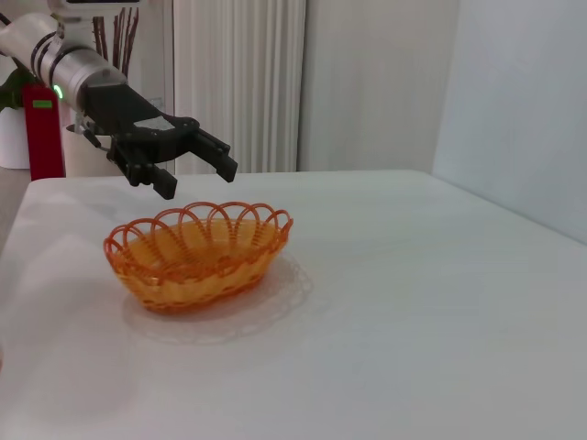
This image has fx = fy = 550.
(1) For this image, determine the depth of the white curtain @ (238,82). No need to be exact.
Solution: Around 172 cm.
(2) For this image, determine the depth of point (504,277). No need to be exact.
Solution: Around 52 cm.
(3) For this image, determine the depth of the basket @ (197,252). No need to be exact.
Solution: Around 51 cm.
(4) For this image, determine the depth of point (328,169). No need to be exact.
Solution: Around 163 cm.
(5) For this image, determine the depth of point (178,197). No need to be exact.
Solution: Around 70 cm.
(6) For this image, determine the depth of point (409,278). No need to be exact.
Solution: Around 50 cm.
